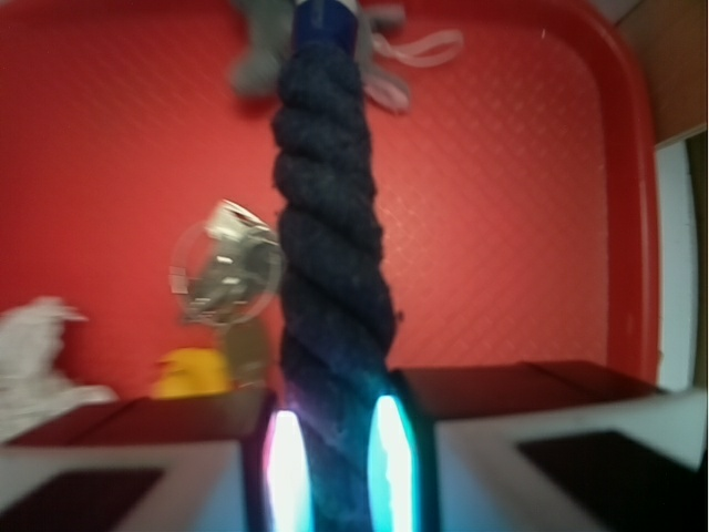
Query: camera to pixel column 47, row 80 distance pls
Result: about 17.6 cm
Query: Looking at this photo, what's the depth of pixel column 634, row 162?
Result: about 17.4 cm
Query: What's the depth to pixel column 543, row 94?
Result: about 18.3 cm
